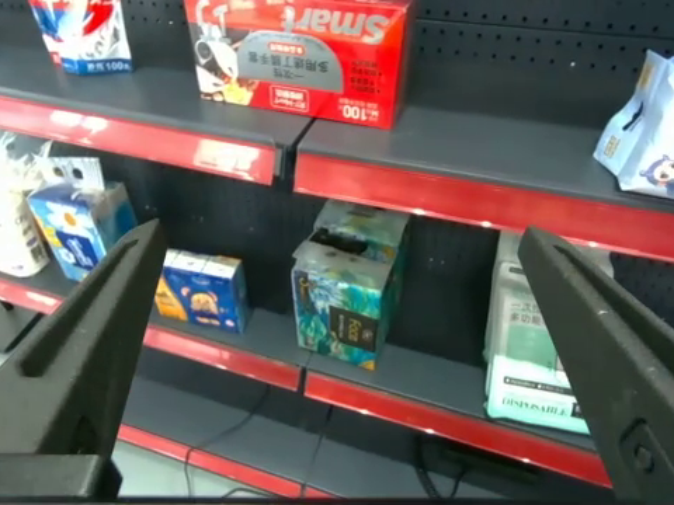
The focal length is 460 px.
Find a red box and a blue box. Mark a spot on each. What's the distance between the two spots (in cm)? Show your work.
Red box: at (304, 56), depth ≈ 47.4 cm
Blue box: at (84, 218), depth ≈ 71.3 cm
Offset in the image plane ≈ 36.9 cm
Depth offset = 71.3 − 47.4 = 23.9 cm
Total distance = √(offset in the image plane² + depth offset²) = √(36.9² + 23.9²) = 44.0 cm
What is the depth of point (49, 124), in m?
0.55
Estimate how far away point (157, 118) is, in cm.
50.3
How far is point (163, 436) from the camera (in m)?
0.96
